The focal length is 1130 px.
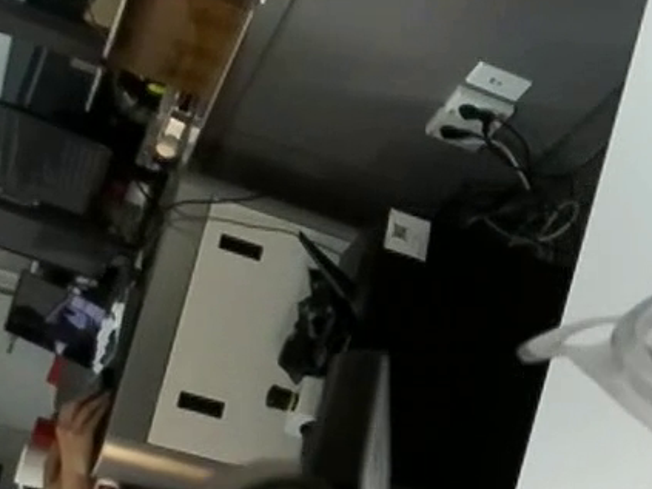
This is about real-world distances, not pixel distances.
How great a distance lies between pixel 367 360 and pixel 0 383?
4.001 m

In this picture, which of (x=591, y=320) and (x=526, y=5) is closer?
(x=591, y=320)

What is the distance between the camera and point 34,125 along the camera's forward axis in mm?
2633

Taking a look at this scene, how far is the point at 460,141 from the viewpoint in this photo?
221.6cm

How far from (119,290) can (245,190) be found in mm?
332

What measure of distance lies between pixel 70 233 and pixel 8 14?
0.865m

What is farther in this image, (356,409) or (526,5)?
(526,5)

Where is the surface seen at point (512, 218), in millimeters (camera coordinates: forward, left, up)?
(2033, -340, 48)

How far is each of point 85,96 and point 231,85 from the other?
1.614 ft

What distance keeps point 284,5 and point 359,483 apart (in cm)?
189.9

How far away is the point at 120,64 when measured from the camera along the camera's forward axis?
7.758 feet

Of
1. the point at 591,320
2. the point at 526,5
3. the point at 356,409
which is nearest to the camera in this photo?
the point at 356,409

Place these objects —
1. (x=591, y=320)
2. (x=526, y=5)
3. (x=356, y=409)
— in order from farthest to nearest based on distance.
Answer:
(x=526, y=5) > (x=591, y=320) > (x=356, y=409)

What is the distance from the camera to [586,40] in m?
1.933

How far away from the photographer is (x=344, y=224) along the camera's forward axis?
2.090m

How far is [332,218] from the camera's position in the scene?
212.1 cm

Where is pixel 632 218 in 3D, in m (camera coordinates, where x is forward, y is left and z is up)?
(0.574, -0.160, 0.014)

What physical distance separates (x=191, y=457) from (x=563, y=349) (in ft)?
4.572

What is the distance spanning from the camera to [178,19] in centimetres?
222.6

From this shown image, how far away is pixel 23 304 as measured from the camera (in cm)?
292.7

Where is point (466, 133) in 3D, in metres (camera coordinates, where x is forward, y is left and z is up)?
(2.195, -0.276, 0.217)

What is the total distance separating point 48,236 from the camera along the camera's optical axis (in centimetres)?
223.8

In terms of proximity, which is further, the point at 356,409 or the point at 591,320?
the point at 591,320
